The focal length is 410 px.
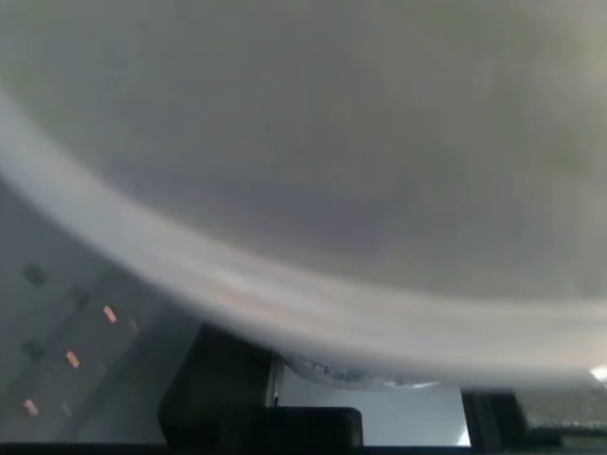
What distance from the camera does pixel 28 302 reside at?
0.163 meters

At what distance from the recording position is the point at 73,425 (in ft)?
0.714

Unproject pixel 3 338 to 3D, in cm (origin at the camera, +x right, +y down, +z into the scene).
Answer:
(-10.9, 4.0, 16.0)

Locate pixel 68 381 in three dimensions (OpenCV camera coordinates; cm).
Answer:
(-10.9, 7.2, 20.3)

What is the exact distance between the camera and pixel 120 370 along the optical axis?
0.226 metres

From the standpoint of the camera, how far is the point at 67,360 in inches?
7.69

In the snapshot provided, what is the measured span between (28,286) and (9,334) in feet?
0.066

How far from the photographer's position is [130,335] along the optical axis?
0.227 meters

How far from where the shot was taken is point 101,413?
218mm

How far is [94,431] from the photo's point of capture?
21.4 cm

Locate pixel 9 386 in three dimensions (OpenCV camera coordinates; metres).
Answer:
(-0.116, 0.063, 0.174)

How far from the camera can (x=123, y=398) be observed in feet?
0.721

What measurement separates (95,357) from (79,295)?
0.046 meters

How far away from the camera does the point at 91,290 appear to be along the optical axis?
0.186m
